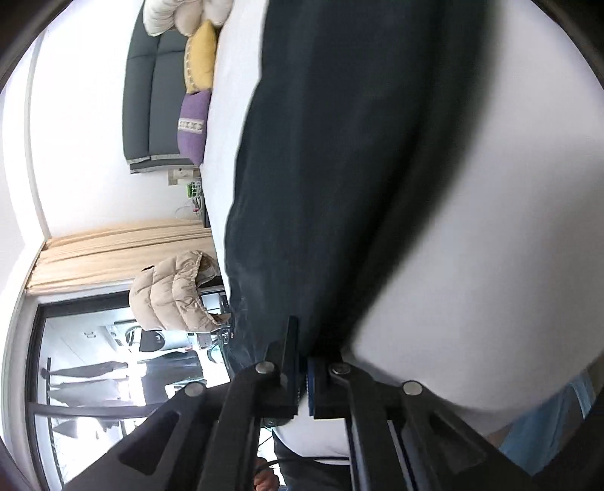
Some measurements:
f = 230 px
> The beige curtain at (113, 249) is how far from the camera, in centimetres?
Approximately 147.2 centimetres.
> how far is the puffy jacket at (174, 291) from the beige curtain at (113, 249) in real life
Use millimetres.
Approximately 910 millimetres.
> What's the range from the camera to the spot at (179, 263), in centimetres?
Close to 134.1 centimetres.
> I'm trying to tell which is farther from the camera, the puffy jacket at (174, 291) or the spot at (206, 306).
The spot at (206, 306) sits farther back.
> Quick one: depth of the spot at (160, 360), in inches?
Depth: 81.7 inches.
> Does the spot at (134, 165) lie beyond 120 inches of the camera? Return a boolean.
false
